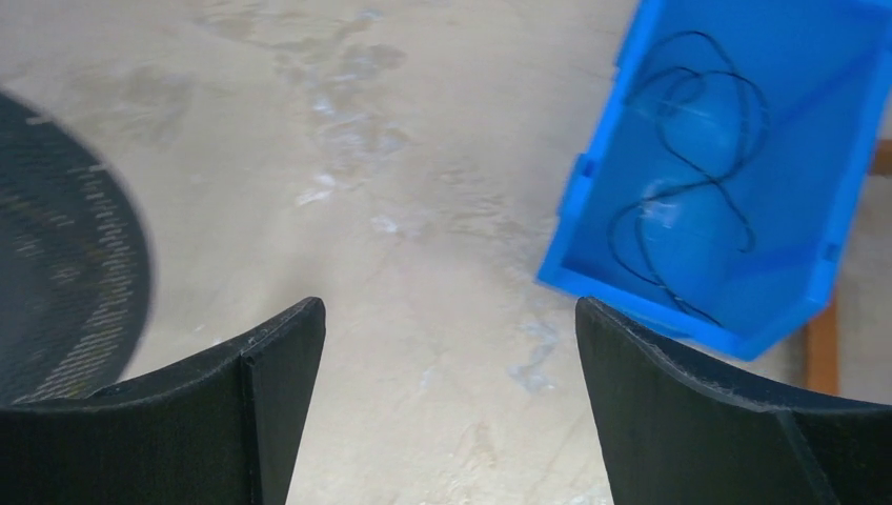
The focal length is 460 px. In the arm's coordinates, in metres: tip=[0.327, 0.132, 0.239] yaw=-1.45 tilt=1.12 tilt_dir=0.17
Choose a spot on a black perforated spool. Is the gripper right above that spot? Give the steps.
Black perforated spool: at (76, 283)
Where the gripper would land: (483, 340)
Offset right in the image ≈ -0.195 m
Offset up in the image ≈ 0.022 m
Image right, in the arm's axes = (cos(yaw), sin(yaw)) = (cos(-1.45), sin(-1.45)) = (0.121, -0.993)
Image up, in the arm's axes = (-sin(yaw), cos(yaw)) = (0.993, 0.121)
Move = offset right × image right + offset up × image up = -0.195 × (0.121, -0.993) + 0.022 × (0.993, 0.121) = (-0.002, 0.196) m
New position = tip + move = (0.327, 0.132) + (-0.002, 0.196) = (0.325, 0.328) m
Distance to move = √((-0.002)² + 0.196²) = 0.196 m
Lined up (within 0.02 m)? 0.196 ≥ 0.02, so no
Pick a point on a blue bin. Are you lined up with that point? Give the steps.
Blue bin: at (707, 209)
Where the gripper would land: (483, 340)
Offset right in the image ≈ 0.184 m
Offset up in the image ≈ 0.103 m
Image right, in the arm's axes = (cos(yaw), sin(yaw)) = (cos(-1.45), sin(-1.45)) = (0.121, -0.993)
Image up, in the arm's axes = (-sin(yaw), cos(yaw)) = (0.993, 0.121)
Move = offset right × image right + offset up × image up = 0.184 × (0.121, -0.993) + 0.103 × (0.993, 0.121) = (0.125, -0.170) m
New position = tip + move = (0.327, 0.132) + (0.125, -0.170) = (0.452, -0.038) m
Distance to move = √(0.125² + (-0.170)²) = 0.211 m
Lined up (within 0.02 m)? 0.211 ≥ 0.02, so no
